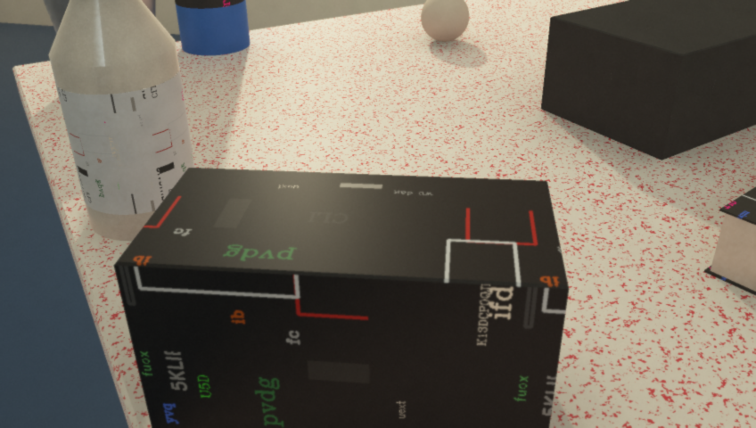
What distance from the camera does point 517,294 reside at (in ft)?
0.647

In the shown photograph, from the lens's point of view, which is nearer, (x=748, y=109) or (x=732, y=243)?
(x=732, y=243)

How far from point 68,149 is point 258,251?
0.296 meters

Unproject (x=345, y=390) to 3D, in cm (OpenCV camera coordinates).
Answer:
(-1.0, 5.4, 22.2)

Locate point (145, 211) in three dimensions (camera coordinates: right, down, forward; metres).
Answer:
(-0.113, -0.001, 0.352)

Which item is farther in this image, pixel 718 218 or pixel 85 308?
pixel 85 308

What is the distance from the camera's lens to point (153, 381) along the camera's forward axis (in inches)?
9.02

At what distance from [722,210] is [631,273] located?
4.7 cm

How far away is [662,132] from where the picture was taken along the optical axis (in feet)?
1.384

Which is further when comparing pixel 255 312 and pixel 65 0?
pixel 65 0

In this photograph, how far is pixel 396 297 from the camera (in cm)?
20.2

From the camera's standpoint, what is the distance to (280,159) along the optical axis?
438mm

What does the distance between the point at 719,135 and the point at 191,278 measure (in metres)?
0.368

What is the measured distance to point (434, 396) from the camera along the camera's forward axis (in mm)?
219

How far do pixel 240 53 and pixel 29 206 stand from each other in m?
1.633

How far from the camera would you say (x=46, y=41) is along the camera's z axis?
3423mm

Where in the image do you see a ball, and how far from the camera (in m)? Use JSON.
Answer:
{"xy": [445, 19], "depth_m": 0.618}

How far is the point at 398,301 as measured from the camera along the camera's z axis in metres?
0.203
